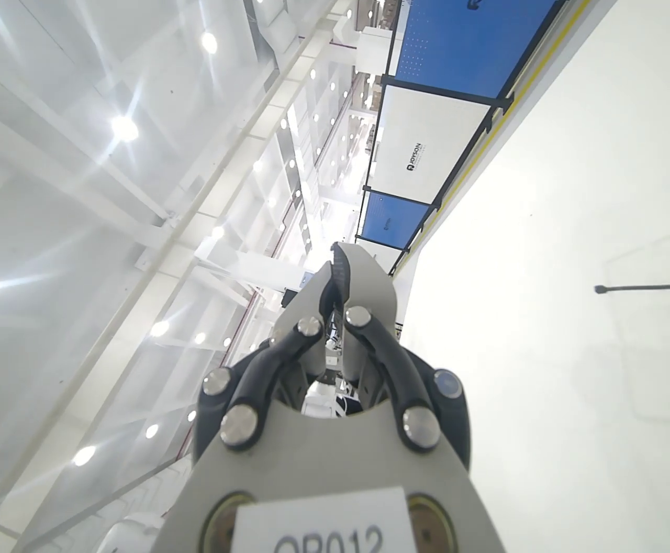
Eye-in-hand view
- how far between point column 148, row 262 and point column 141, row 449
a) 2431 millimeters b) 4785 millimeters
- b)
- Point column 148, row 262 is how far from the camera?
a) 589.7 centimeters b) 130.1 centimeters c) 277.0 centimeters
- a)
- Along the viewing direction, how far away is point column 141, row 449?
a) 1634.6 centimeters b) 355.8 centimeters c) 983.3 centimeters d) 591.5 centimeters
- d)
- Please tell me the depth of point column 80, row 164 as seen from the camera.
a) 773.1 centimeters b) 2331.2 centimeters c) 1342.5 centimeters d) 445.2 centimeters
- d)
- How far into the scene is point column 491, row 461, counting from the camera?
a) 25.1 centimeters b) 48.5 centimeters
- a)
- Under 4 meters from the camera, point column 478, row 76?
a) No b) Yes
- b)
